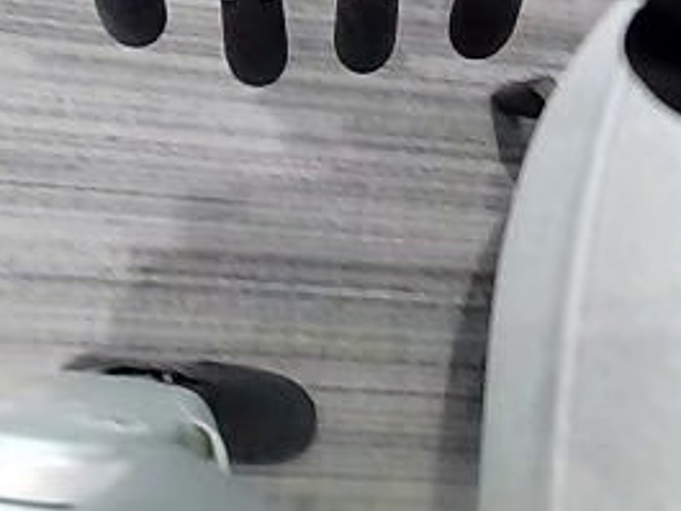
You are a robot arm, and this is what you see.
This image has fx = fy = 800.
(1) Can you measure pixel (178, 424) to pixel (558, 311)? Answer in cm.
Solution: I'd say 15.3 centimeters.
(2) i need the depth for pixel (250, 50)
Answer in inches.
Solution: Its depth is about 7.5 inches.
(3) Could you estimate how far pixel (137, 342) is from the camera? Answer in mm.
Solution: Around 531 millimeters.
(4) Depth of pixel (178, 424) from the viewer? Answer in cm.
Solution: Close to 31.9 centimeters.
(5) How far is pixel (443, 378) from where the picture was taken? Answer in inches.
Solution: Roughly 22.1 inches.
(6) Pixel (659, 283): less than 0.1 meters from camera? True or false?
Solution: False
